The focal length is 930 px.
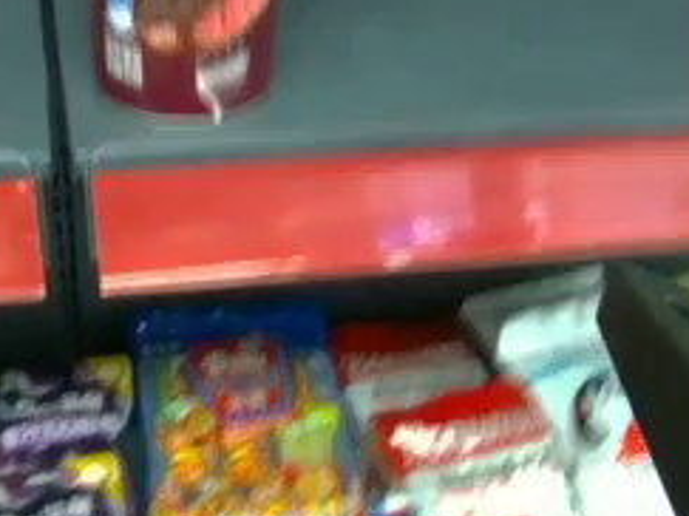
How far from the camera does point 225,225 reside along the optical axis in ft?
1.033

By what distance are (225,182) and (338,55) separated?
0.085m

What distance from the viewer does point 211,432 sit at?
676 millimetres

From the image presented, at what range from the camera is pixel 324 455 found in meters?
0.685

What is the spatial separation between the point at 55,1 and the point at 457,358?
0.483 metres

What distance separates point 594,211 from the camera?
358mm

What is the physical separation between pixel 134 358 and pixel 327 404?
0.511 ft

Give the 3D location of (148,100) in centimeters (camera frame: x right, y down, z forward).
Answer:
(-6.6, -5.4, 31.7)

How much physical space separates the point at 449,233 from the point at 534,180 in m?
0.035

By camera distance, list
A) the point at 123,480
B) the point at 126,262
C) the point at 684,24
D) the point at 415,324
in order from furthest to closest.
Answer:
1. the point at 415,324
2. the point at 123,480
3. the point at 684,24
4. the point at 126,262

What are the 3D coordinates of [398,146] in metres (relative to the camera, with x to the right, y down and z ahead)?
(0.018, -0.037, 0.329)

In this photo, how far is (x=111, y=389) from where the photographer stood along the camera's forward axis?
70.6 centimetres

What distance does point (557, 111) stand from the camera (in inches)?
13.93

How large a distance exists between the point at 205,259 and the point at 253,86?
0.062 metres

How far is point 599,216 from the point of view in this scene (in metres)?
0.360

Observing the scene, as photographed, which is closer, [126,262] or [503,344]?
[126,262]

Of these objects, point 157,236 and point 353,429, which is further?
point 353,429

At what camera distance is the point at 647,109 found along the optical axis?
14.30 inches

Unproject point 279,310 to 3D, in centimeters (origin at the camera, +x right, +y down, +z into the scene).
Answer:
(-5.4, 4.4, 77.8)

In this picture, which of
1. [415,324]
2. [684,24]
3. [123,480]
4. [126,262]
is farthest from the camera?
[415,324]

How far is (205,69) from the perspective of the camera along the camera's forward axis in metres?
0.309

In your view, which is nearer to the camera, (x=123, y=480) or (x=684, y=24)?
(x=684, y=24)

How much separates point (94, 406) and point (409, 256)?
42.8cm
